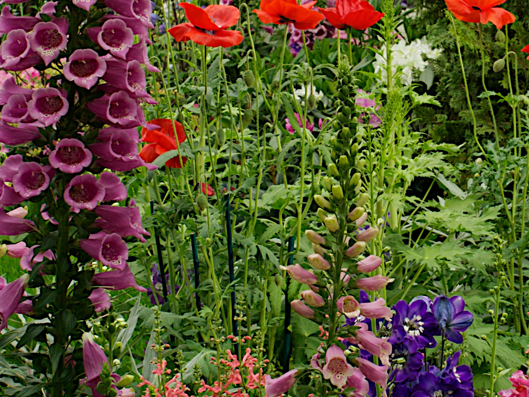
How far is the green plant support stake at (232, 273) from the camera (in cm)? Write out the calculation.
Opposite edges: (227, 195), (236, 353)
Real size ≈ 31.1 cm
Size in pixels = √((236 − 227)² + (353 − 195)²) = 158 px
Focal length ≈ 1020 px
Distance = focal length × real size ÷ size in pixels = 1020 × 31.1 ÷ 158 = 200.8 cm
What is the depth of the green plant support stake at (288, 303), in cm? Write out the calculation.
Opposite edges: (291, 235), (286, 371)
Real size ≈ 26.8 cm
Size in pixels = √((291 − 286)² + (371 − 235)²) = 136 px
Distance = focal length × real size ÷ size in pixels = 1020 × 26.8 ÷ 136 = 201.0 cm
